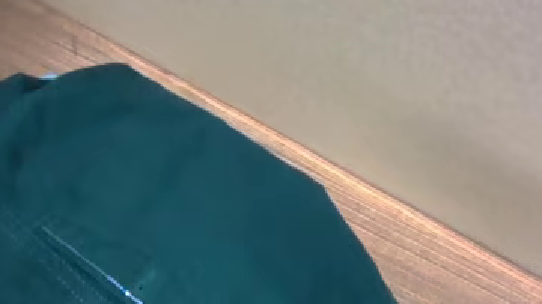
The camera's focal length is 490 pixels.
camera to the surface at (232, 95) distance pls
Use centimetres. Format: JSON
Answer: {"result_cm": 42.6}
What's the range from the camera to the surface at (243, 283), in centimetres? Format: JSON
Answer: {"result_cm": 26.6}
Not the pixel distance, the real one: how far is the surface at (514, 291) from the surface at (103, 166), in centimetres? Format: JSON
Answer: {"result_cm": 33.0}
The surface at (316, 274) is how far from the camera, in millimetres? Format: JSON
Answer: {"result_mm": 280}
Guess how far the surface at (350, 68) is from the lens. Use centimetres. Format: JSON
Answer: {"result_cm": 34.1}
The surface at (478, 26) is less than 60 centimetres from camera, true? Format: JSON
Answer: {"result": true}
